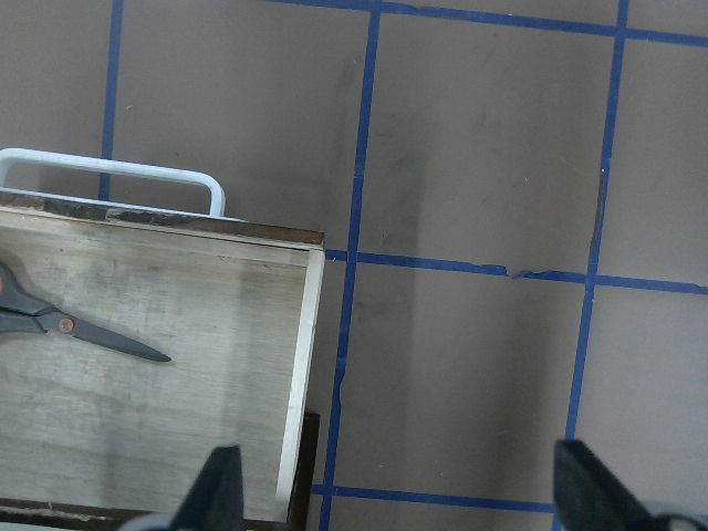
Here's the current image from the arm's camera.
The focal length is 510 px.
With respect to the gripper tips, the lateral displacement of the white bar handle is 25.3 cm left.
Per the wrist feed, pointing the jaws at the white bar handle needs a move up.
